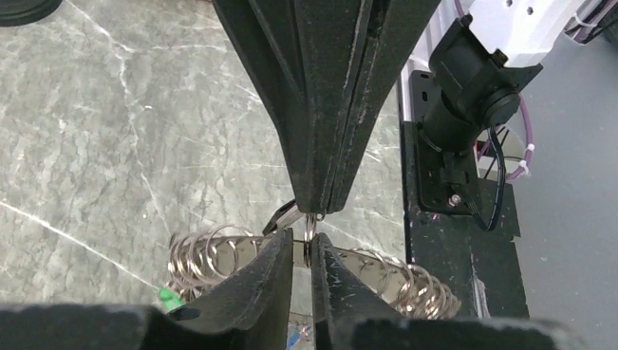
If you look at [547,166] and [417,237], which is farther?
[547,166]

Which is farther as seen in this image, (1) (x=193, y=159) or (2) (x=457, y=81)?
(1) (x=193, y=159)

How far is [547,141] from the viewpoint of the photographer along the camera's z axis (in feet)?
1.66

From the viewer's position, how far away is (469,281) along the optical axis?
15.35 inches

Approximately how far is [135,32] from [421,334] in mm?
546

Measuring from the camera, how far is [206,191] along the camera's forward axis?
0.40 m

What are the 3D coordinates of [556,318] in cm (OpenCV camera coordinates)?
(24.0, 13.8, 38.1)

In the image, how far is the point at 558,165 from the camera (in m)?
0.49

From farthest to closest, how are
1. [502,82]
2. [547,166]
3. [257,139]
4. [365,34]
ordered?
[547,166] > [257,139] > [502,82] > [365,34]

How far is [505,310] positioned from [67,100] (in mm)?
488

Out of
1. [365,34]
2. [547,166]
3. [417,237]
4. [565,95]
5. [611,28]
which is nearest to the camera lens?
[365,34]

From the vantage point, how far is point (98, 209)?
37.7cm

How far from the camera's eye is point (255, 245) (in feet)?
0.56

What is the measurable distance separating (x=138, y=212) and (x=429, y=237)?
28.3cm

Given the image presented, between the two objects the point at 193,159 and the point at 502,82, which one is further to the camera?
the point at 193,159

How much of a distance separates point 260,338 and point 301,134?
0.07 meters

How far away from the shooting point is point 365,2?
0.284 ft

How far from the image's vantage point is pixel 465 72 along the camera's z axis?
360mm

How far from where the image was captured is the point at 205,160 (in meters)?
0.42

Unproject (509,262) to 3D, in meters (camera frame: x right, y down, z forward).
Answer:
(0.203, 0.088, 0.405)

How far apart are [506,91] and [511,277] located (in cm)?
18.2

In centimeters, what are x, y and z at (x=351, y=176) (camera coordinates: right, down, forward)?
(1.3, 0.1, 12.2)

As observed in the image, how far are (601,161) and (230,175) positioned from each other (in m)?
0.46
